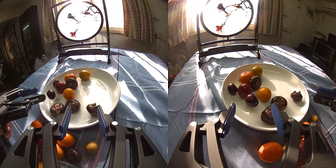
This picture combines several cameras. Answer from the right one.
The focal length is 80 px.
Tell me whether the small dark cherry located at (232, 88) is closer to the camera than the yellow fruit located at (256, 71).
yes
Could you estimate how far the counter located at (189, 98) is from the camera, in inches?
7.7in
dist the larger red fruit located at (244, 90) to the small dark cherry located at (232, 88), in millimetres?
35mm
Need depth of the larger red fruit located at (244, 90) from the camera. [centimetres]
19.7cm
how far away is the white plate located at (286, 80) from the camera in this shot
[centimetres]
27.9cm
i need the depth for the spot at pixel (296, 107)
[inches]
7.6in
